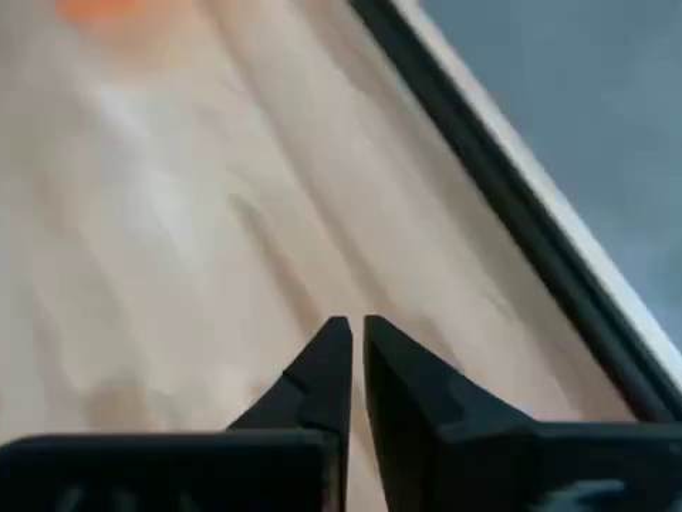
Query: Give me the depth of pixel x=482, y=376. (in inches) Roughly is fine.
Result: It's about 10 in away.
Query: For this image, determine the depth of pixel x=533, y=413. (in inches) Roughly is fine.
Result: Close to 10 in.
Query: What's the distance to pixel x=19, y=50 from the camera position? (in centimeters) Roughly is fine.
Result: Looks like 31 cm.
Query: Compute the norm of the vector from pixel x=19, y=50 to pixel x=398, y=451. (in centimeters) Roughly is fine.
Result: Approximately 38 cm.
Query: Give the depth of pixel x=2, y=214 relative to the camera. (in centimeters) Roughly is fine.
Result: Depth: 28 cm.
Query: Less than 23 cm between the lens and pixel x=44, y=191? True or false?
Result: false
